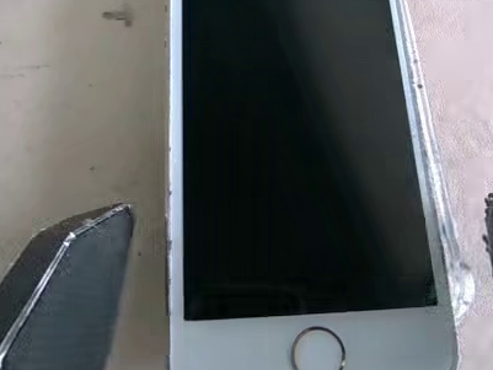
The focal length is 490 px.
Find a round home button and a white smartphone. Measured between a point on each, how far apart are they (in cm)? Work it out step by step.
Round home button: at (319, 349), depth ≈ 9.2 cm
White smartphone: at (310, 295), depth ≈ 9.6 cm
Offset in the image plane ≈ 1.0 cm
Depth offset = 9.6 − 9.2 = 0.4 cm
Distance = √(offset in the image plane² + depth offset²) = √(1.0² + 0.4²) = 1.1 cm
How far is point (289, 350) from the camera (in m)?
0.092
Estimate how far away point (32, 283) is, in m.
0.064
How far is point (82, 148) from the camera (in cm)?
11.8
